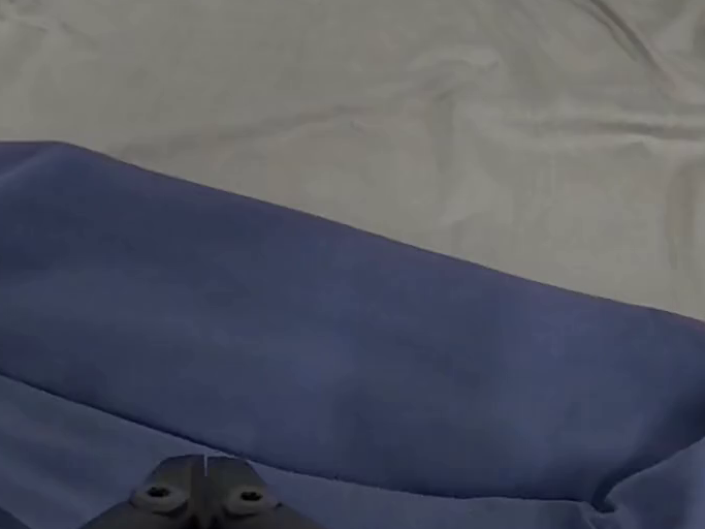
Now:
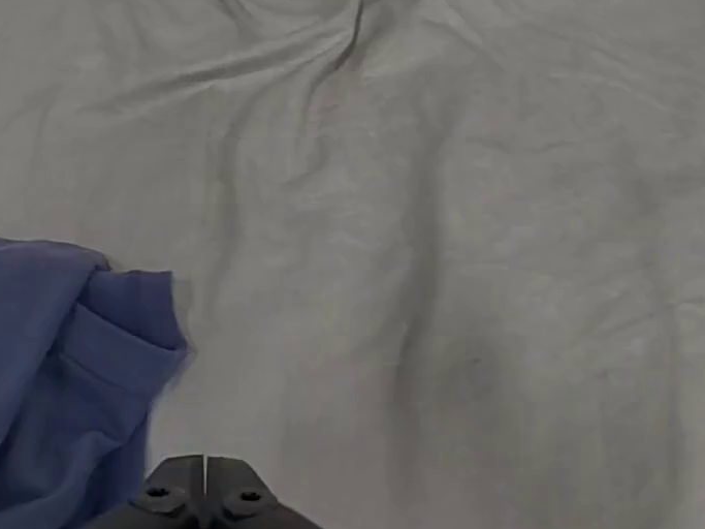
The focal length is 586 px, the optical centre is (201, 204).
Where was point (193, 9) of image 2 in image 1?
[585, 32]
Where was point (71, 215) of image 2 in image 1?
[517, 260]
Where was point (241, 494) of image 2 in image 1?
on the gripper
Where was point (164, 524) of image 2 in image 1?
on the gripper
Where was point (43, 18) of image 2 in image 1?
out of view
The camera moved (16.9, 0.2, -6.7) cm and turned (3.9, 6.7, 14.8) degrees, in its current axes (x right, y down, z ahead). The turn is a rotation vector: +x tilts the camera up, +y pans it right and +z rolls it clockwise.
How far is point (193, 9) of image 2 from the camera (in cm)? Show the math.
Same point in image 1: (585, 32)
Lens distortion: too large to triangulate
Depth ≈ 39.3 cm
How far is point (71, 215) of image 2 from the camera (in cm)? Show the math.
Same point in image 1: (517, 260)
Lens distortion: too large to triangulate
Depth ≈ 29.1 cm
